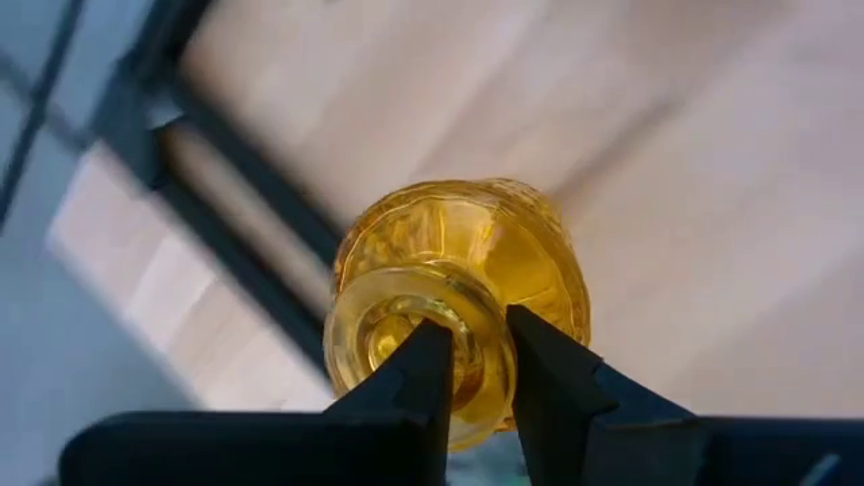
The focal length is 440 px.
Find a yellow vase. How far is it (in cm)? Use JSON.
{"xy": [456, 250], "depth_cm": 10.7}
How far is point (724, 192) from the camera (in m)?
0.201
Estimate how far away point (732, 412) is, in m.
0.217
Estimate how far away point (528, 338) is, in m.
0.085
